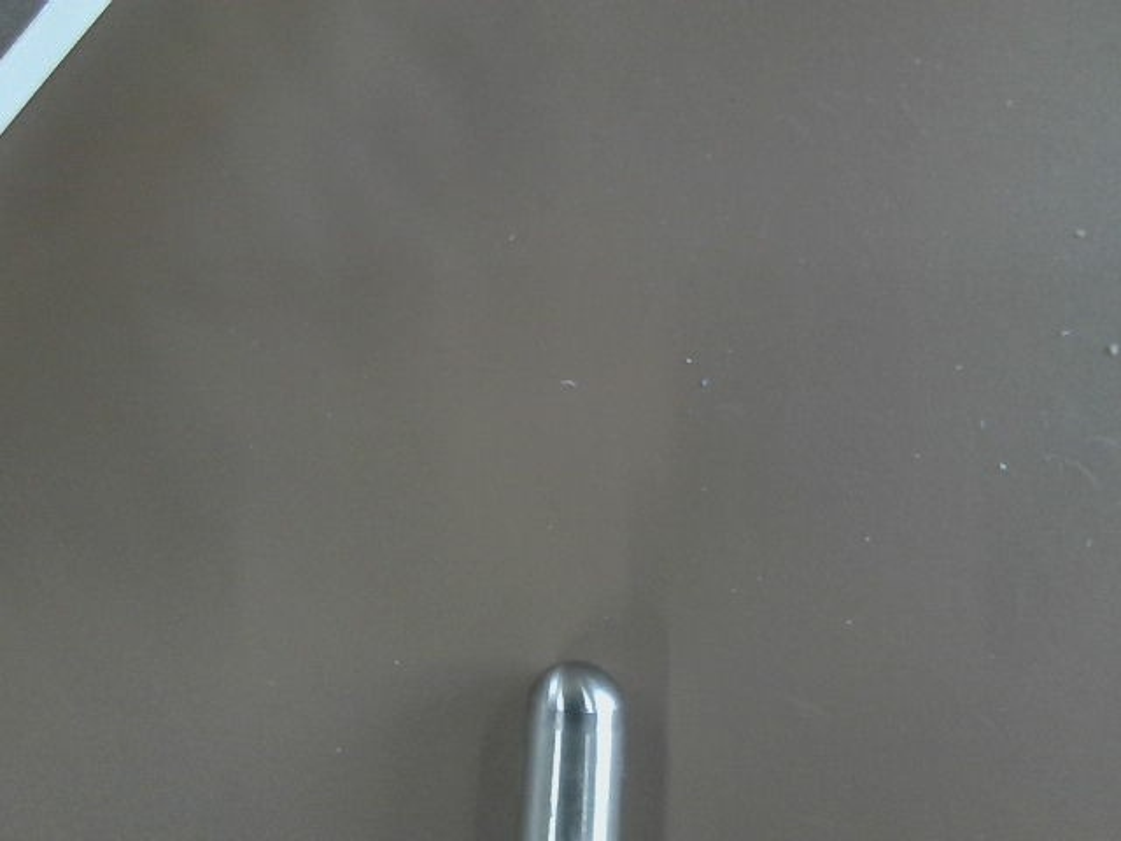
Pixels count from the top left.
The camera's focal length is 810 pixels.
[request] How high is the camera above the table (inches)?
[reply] 8.4in.
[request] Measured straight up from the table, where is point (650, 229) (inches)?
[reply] 0.0in.
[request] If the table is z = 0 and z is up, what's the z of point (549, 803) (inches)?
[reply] 0.7in.
